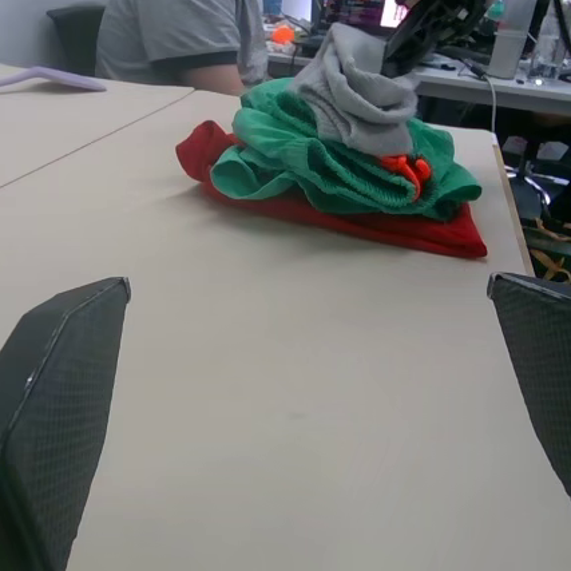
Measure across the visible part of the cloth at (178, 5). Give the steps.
Physical span ≈ 31.3 cm
Opposite edges: (108, 5), (259, 7)
Span in pixels = √((259 - 108)² + (7 - 5)²) = 151 px
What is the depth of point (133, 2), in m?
0.98
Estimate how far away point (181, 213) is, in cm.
39.9
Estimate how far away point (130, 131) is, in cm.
58.0
